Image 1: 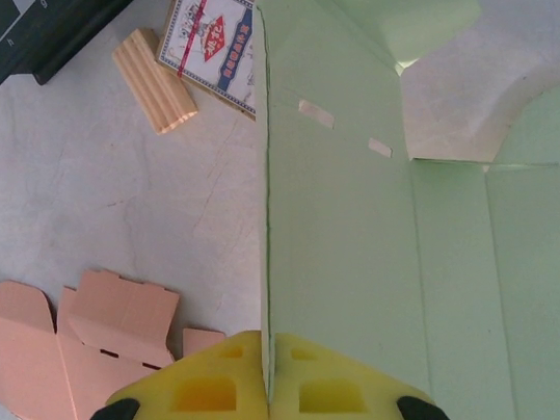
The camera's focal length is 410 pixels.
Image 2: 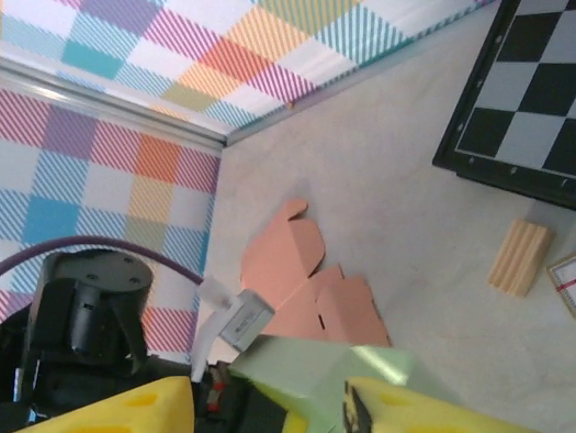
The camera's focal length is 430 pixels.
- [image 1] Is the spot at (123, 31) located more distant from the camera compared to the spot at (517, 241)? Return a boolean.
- True
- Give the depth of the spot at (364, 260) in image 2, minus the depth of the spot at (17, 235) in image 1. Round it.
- 15 centimeters.
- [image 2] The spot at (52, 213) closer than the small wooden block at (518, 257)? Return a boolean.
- False
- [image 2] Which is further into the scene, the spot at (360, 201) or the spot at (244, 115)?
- The spot at (244, 115).
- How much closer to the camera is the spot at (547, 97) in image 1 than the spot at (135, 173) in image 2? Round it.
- 67 centimeters.
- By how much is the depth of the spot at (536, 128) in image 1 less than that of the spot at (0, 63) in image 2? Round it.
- 52 centimeters.
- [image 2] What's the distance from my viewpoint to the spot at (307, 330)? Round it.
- Roughly 55 centimeters.
